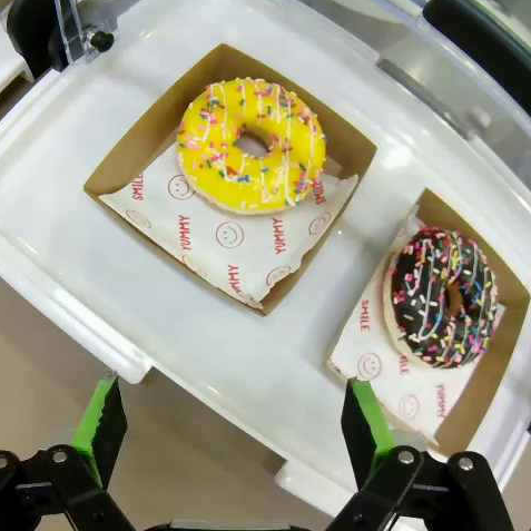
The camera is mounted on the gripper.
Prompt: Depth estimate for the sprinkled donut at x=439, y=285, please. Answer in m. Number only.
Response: 0.224

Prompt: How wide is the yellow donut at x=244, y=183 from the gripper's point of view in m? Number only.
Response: 0.088

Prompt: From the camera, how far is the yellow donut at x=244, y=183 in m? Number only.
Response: 0.230

